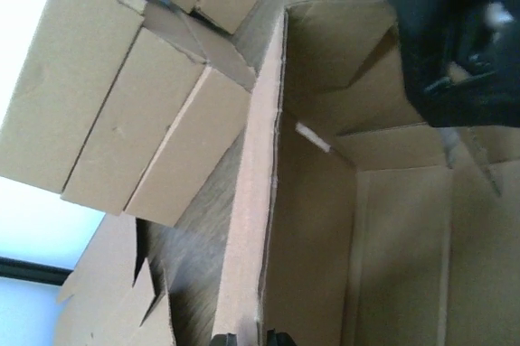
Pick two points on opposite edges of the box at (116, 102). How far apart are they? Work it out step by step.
Physical size: about 18.3 cm
Edge pixels: (22, 68), (230, 144)
Size in pixels = sqrt((230 - 22)^2 + (144 - 68)^2) = 221 px
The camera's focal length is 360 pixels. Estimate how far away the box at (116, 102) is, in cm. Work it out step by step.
Distance = focal length * physical size / size in pixels = 360 * 18.3 / 221 = 29.8 cm
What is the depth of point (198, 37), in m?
0.353
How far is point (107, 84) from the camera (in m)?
0.289
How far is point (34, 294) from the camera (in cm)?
72.9
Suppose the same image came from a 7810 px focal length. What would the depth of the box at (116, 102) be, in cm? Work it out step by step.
Distance = focal length * physical size / size in pixels = 7810 * 18.3 / 221 = 646.7 cm
